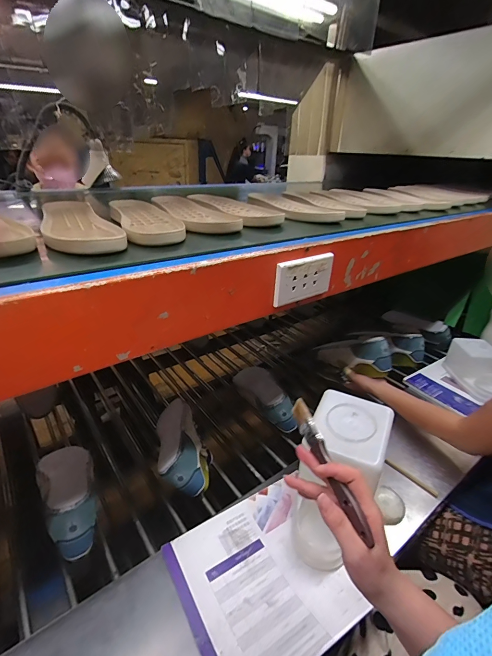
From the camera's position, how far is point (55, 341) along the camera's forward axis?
13.63 inches

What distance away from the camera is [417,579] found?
594 millimetres

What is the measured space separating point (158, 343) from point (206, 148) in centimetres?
260.9

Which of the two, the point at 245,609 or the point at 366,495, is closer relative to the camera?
the point at 366,495

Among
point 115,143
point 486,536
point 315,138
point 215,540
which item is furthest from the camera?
point 315,138

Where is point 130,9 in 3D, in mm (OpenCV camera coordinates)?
(-312, -864, 903)

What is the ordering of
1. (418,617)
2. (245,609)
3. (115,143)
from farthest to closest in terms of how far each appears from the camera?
(115,143)
(245,609)
(418,617)

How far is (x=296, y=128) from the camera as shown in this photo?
1409 millimetres

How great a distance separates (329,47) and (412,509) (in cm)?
166.3

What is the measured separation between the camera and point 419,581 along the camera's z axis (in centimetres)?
58.8

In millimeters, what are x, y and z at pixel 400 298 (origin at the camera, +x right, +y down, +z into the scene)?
(615, -116, 1326)

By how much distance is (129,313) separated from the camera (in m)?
0.38

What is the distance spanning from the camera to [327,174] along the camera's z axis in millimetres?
1617

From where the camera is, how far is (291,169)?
172.9cm

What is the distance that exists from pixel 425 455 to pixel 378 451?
0.32 metres

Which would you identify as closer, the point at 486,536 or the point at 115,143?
the point at 486,536

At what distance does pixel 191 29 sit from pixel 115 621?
1472mm

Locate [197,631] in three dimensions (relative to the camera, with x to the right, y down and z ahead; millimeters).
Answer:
(-68, 421, 462)

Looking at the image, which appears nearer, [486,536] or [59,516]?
[59,516]

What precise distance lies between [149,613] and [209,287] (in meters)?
0.47

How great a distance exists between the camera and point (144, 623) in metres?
0.47

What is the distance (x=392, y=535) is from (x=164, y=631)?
17.54 inches

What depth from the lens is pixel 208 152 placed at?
2600 mm
